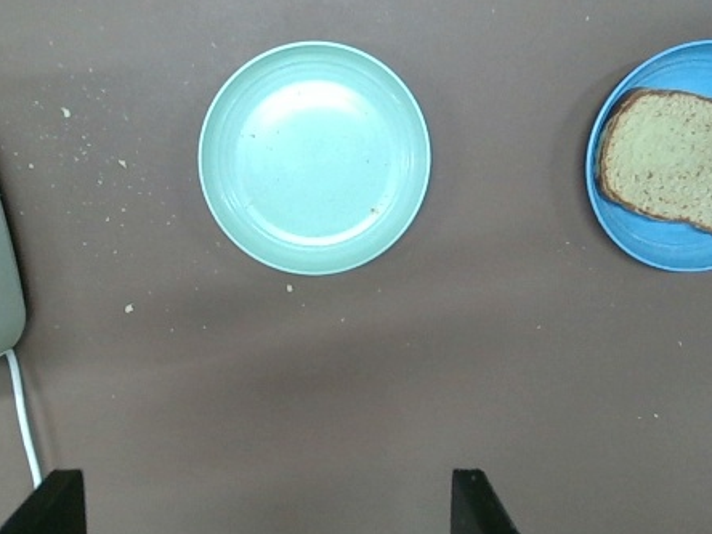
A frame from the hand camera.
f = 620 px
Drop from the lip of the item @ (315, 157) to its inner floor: 0.5 inches
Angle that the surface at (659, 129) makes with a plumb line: 88°
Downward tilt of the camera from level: 77°
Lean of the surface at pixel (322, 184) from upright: 90°
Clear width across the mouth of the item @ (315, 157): 7.3 inches
